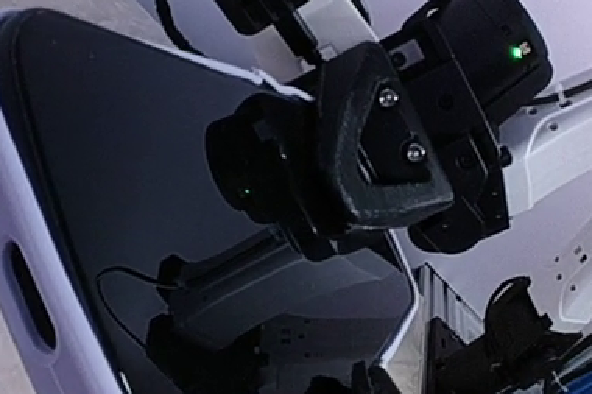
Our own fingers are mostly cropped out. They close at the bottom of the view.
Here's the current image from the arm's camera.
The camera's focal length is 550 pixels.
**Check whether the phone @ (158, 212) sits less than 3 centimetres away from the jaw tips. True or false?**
false

